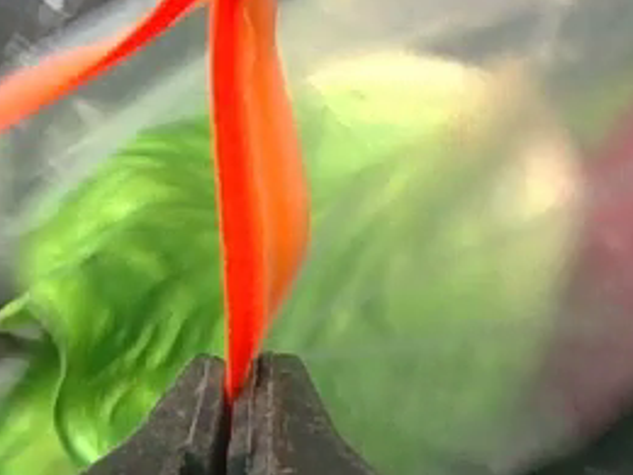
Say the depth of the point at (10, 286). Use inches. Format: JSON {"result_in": 7.1}
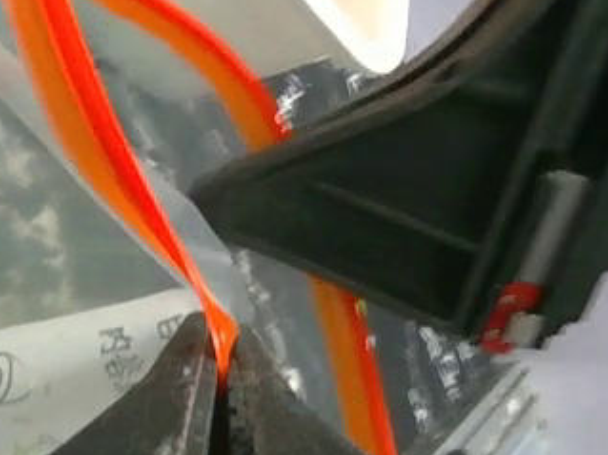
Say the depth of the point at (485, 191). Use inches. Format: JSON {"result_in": 8.0}
